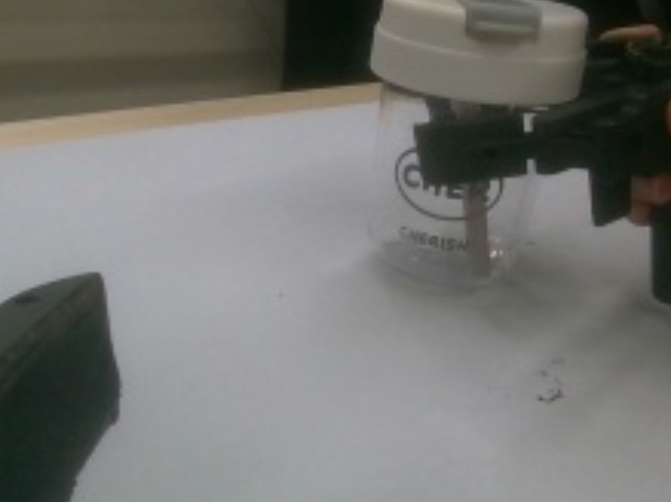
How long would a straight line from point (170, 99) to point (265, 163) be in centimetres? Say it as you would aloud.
one hundred forty centimetres
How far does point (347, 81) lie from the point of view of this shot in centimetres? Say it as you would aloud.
one hundred fifty-nine centimetres
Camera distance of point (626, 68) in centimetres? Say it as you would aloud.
twenty-six centimetres
